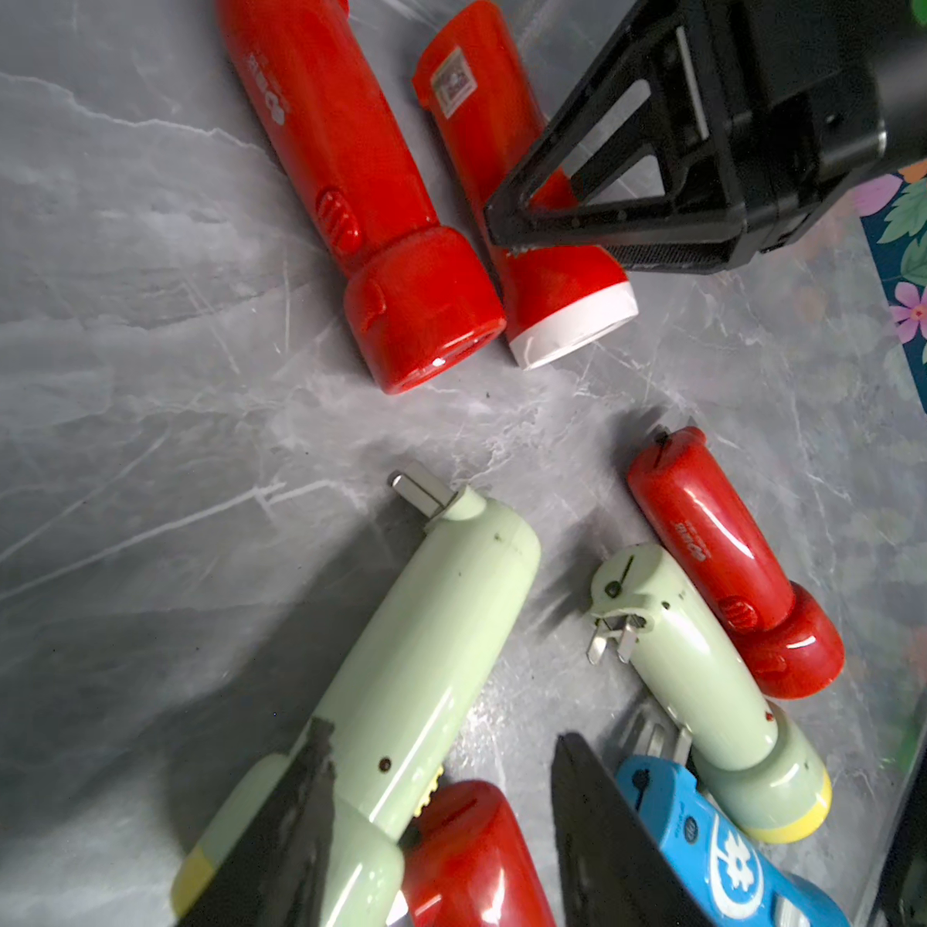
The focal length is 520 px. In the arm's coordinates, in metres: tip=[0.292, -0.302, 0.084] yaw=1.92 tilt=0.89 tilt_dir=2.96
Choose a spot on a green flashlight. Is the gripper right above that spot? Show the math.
Green flashlight: pixel (426, 635)
Spot straight below the gripper: (378, 727)
Offset right in the picture ≈ 0.013 m
Offset up in the picture ≈ 0.019 m
Picture right, in the arm's axes = (cos(yaw), sin(yaw)) = (cos(1.92), sin(1.92)) = (-0.342, 0.940)
Picture up, in the arm's axes = (-sin(yaw), cos(yaw)) = (-0.940, -0.342)
Move = offset right · picture right + offset up · picture up = 0.013 · (-0.342, 0.940) + 0.019 · (-0.940, -0.342) = (-0.022, 0.006) m
New position = tip + move = (0.292, -0.302) + (-0.022, 0.006) = (0.270, -0.296) m
Length of the move = √((-0.022)² + 0.006²) = 0.023 m
Lined up (within 0.02 m)? 0.023 ≥ 0.02, so no
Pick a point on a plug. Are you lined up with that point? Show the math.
Plug: pixel (419, 489)
Spot straight below the gripper: (378, 727)
Offset right in the picture ≈ 0.024 m
Offset up in the picture ≈ 0.062 m
Picture right, in the arm's axes = (cos(yaw), sin(yaw)) = (cos(1.92), sin(1.92)) = (-0.342, 0.940)
Picture up, in the arm's axes = (-sin(yaw), cos(yaw)) = (-0.940, -0.342)
Move = offset right · picture right + offset up · picture up = 0.024 · (-0.342, 0.940) + 0.062 · (-0.940, -0.342) = (-0.066, 0.001) m
New position = tip + move = (0.292, -0.302) + (-0.066, 0.001) = (0.226, -0.301) m
Length of the move = √((-0.066)² + 0.001²) = 0.066 m
Lined up (within 0.02 m)? 0.066 ≥ 0.02, so no
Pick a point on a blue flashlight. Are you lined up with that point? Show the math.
Blue flashlight: pixel (724, 859)
Spot straight below the gripper: (378, 727)
Offset right in the picture ≈ 0.140 m
Offset up in the picture ≈ -0.056 m
Picture right, in the arm's axes = (cos(yaw), sin(yaw)) = (cos(1.92), sin(1.92)) = (-0.342, 0.940)
Picture up, in the arm's axes = (-sin(yaw), cos(yaw)) = (-0.940, -0.342)
Move = offset right · picture right + offset up · picture up = 0.140 · (-0.342, 0.940) + (-0.056) · (-0.940, -0.342) = (0.005, 0.151) m
New position = tip + move = (0.292, -0.302) + (0.005, 0.151) = (0.297, -0.151) m
Length of the move = √(0.005² + 0.151²) = 0.151 m
Lined up (within 0.02 m)? 0.151 ≥ 0.02, so no
